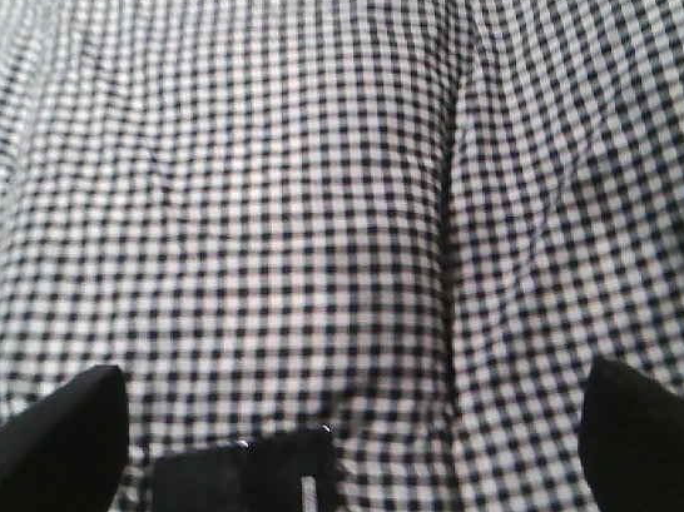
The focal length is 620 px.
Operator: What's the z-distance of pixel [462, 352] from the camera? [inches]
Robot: 25in or so.
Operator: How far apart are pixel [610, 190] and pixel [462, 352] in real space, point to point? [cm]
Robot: Close to 23cm.
